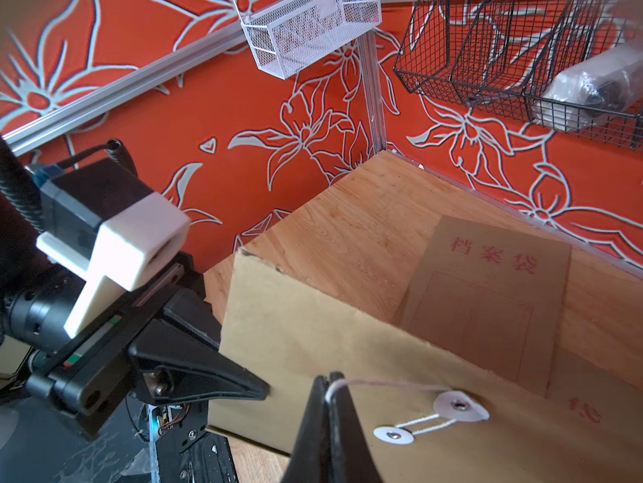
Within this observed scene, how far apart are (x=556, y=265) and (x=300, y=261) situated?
52.5 centimetres

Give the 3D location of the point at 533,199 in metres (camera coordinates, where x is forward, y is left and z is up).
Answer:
(0.561, -0.454, 0.084)

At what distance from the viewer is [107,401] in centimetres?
16.7

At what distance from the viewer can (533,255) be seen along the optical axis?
51.0 cm

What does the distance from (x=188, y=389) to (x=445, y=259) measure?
51.9cm

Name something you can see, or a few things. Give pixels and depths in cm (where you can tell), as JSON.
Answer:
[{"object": "white closure string", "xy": [389, 383]}, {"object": "white disc", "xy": [459, 405], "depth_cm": 12.5}]

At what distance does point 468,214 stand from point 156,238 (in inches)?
25.77

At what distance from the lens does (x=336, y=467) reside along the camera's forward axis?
63mm

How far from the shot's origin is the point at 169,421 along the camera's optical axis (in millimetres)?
524

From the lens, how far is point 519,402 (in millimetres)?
113

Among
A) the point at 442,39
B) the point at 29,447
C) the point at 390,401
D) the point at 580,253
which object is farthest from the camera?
the point at 29,447

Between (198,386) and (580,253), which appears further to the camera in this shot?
(580,253)

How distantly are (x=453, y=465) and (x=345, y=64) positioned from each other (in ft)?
2.64

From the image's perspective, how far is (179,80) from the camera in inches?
21.99

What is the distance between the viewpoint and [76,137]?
521 millimetres

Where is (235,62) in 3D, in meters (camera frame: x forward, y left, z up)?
(0.591, 0.187, 0.367)

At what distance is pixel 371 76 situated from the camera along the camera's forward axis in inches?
30.05
